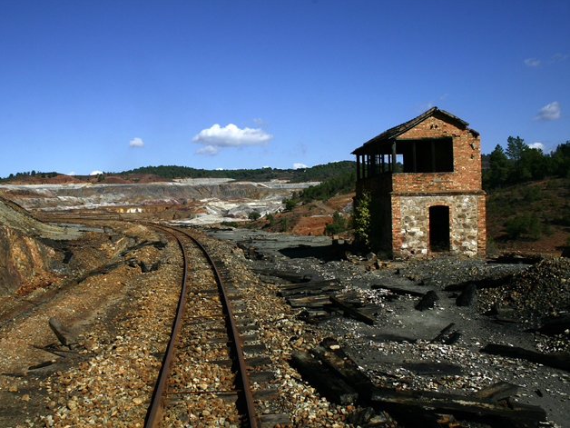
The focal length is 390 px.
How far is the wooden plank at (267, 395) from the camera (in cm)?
504.3
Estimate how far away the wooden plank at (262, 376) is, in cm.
552.3
